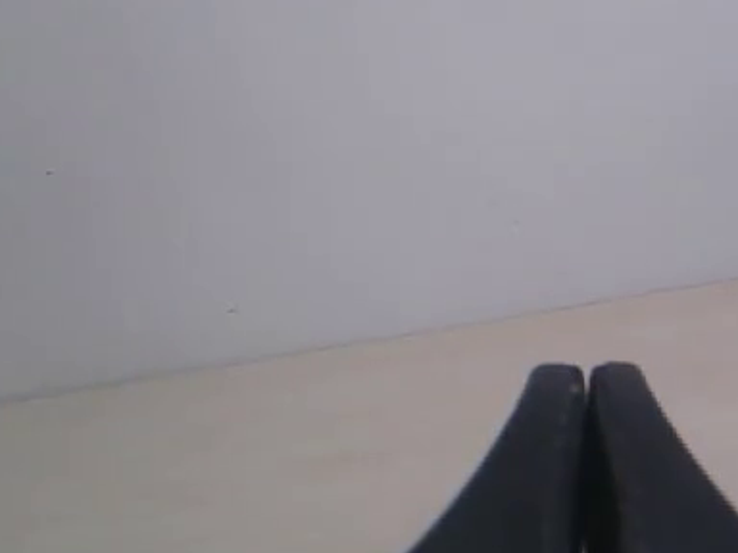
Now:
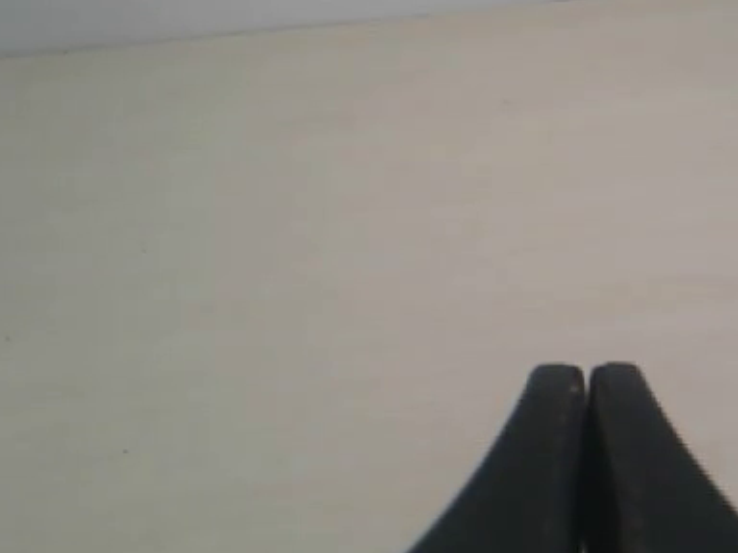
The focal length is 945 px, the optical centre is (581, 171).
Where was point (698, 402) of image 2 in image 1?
out of view
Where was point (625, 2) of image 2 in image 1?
[646, 305]
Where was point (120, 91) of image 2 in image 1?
[174, 429]
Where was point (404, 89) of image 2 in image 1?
[441, 415]
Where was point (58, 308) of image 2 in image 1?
out of view
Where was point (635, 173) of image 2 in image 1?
hidden
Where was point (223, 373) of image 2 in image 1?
out of view
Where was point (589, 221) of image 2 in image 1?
out of view
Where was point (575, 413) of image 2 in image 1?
on the gripper
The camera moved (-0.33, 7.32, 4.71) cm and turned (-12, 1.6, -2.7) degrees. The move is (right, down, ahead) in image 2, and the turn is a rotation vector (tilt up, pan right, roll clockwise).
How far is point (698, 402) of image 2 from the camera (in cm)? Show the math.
Match in image 1: out of view, so can't triangulate
Depth by eye ≈ 36.2 cm
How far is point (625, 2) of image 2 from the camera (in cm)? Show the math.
Match in image 1: (646, 305)
Lens distortion: small
Without the rotation = (646, 305) rotated by (12, -1.6, 2.7) degrees = (617, 108)
Disparity in y = 108 - 2 = 106 px
Pixels from centre = 108 - 171 = -63 px
Depth = (focal length × move down - pixels from centre × move ahead) / disparity = (945 × 7.32 - (-63) × 4.71) / 106 = (6917.4 - (-296.73)) / 106 = 7214.13 / 106 = 68.1 cm
